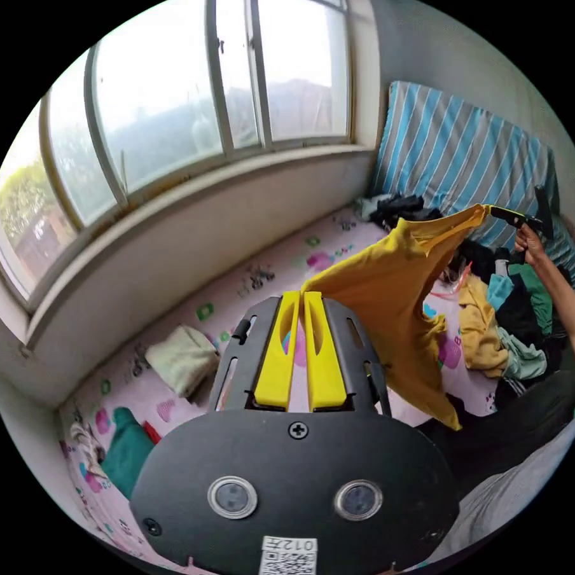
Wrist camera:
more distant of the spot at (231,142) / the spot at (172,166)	The spot at (231,142).
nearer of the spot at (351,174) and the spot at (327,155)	The spot at (327,155).
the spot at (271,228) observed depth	1151 mm.
